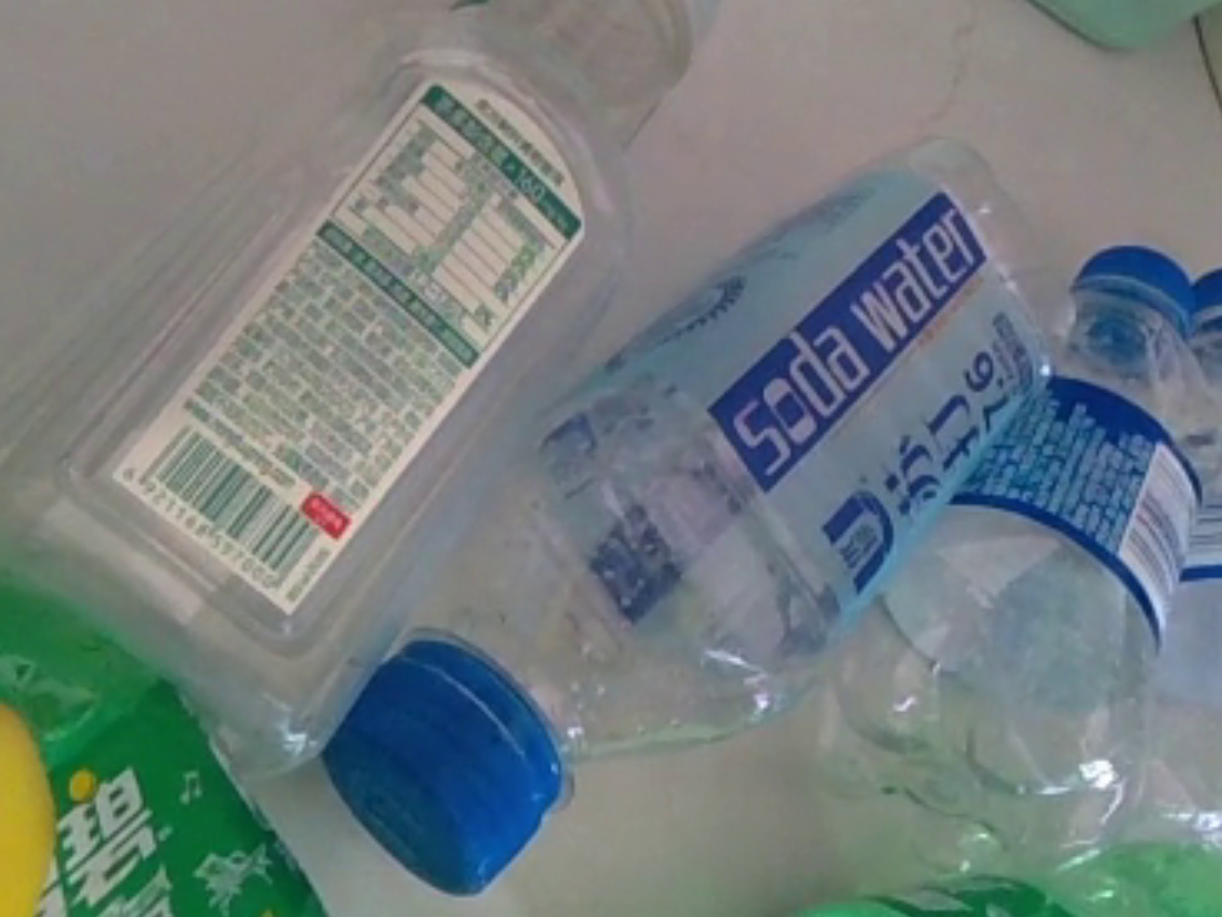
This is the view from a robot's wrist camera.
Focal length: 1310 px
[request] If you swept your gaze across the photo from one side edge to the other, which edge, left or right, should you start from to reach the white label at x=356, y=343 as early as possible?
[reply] Left.
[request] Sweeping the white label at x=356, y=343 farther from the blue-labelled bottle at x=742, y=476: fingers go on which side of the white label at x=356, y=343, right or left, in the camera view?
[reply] Right.
